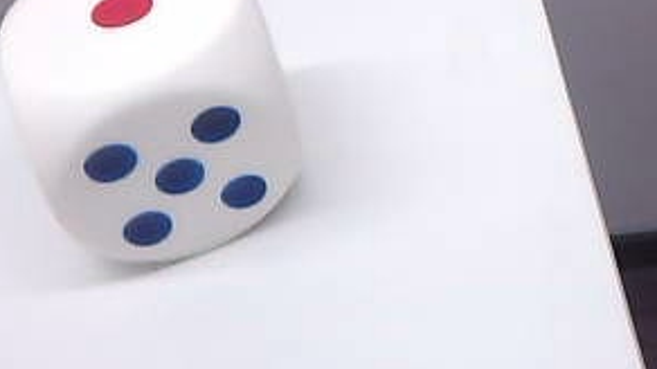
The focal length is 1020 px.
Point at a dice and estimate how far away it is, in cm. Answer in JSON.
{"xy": [147, 86], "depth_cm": 31.0}
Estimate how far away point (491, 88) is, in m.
0.403
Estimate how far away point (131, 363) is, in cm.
32.6
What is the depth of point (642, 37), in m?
0.920
